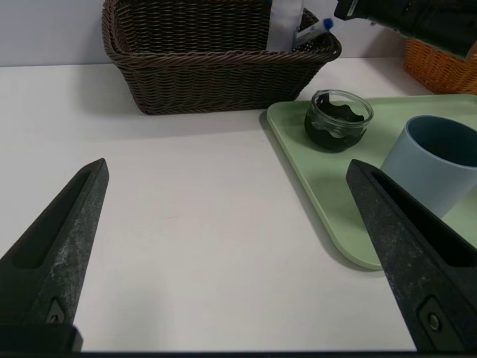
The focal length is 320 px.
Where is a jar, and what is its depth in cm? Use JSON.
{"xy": [339, 134], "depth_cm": 37.7}
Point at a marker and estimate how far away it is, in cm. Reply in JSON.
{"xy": [319, 29], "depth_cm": 41.4}
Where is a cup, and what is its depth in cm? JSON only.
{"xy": [437, 168], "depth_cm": 24.5}
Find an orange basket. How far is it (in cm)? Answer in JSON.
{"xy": [447, 75], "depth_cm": 49.9}
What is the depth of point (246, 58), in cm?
36.1
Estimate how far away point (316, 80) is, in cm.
53.8
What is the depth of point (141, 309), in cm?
25.7
